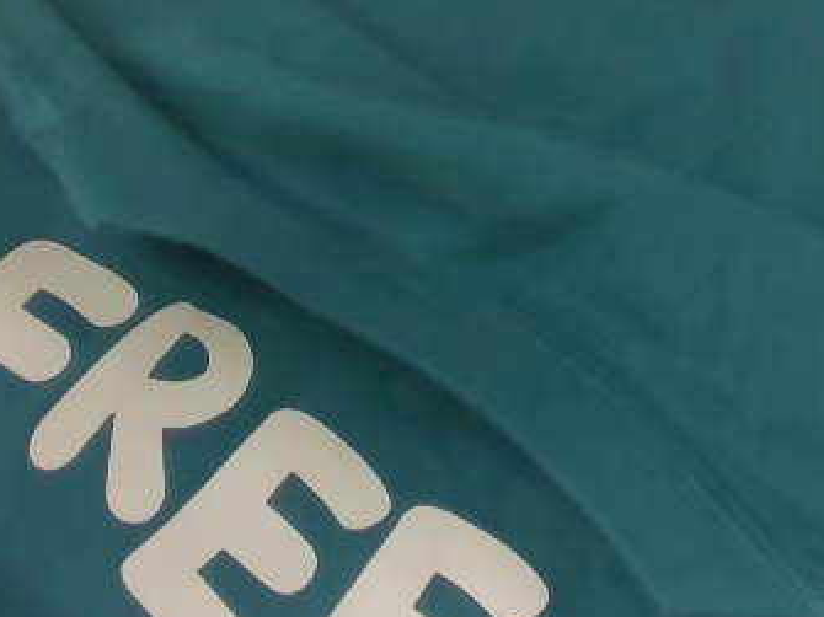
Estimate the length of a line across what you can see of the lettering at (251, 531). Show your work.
True span: about 3.1 cm
Endpoints: (207, 483), (302, 586)
Span in the image = sqrt((302 - 207)^2 + (586 - 483)^2) = 140 px
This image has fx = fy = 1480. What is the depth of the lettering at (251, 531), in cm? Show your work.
Depth = focal length * true span / span in the image = 1480 * 3.1 / 140 = 32.8 cm
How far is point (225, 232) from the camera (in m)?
0.357
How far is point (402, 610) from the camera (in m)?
0.304
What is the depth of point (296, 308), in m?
0.344
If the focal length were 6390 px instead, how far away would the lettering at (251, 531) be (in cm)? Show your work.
Depth = focal length * true span / span in the image = 6390 * 3.1 / 140 = 141.5 cm
